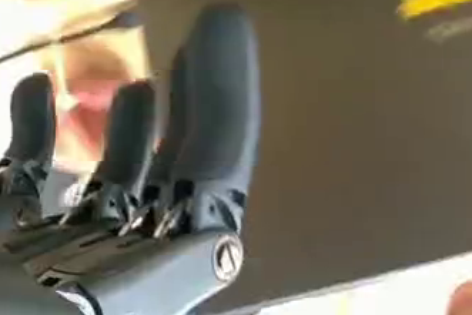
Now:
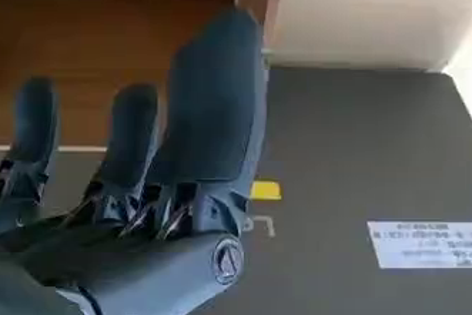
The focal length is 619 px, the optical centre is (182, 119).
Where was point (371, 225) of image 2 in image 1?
out of view
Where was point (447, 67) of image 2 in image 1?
out of view
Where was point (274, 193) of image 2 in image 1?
out of view
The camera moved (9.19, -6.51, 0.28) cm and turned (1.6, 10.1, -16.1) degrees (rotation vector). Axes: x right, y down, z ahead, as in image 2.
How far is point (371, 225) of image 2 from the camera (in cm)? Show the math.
Same point in image 1: out of view, so can't triangulate
Depth ≈ 35.7 cm
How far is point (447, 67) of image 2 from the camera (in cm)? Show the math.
Same point in image 1: out of view, so can't triangulate
Depth ≈ 46.2 cm
